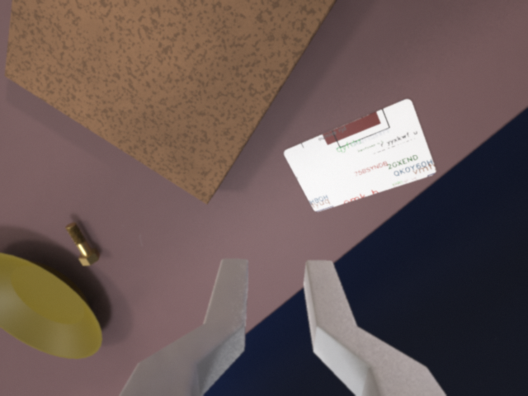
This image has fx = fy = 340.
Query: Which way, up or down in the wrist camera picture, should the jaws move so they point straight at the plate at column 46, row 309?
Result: down
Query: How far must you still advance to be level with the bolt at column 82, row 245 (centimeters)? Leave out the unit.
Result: 17.1
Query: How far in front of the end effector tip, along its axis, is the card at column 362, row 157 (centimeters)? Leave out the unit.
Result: 11.8
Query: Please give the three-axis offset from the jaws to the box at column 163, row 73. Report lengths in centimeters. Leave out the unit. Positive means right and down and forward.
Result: [-6.5, -5.1, 12.2]
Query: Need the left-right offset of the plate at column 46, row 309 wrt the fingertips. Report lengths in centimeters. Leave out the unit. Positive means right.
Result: -26.6
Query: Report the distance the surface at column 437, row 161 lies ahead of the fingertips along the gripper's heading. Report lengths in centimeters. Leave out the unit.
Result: 10.8
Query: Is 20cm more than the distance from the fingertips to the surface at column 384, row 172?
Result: yes
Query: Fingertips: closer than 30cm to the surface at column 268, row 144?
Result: yes
